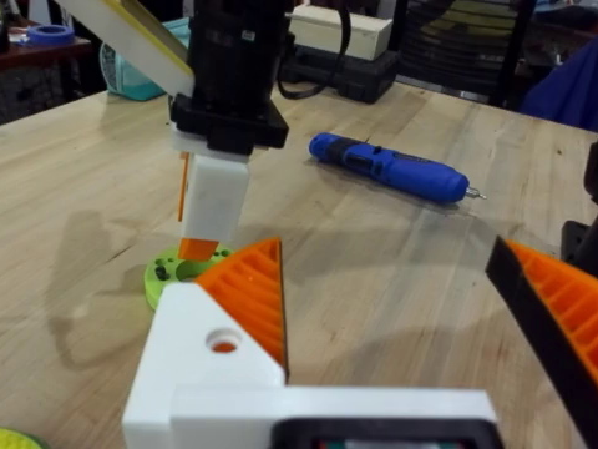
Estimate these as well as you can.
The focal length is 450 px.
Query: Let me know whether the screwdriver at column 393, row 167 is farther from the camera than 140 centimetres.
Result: no
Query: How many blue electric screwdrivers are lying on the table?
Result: There is one blue electric screwdriver on the table.
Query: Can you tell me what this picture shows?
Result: Robot gripper parts in white, black and orange reach over a light wooden table holding a green disc-like part and a blue powered screwdriver, with assorted items in the background.
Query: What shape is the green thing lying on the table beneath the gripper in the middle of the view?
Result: It is round, like a thick disc with holes in it.
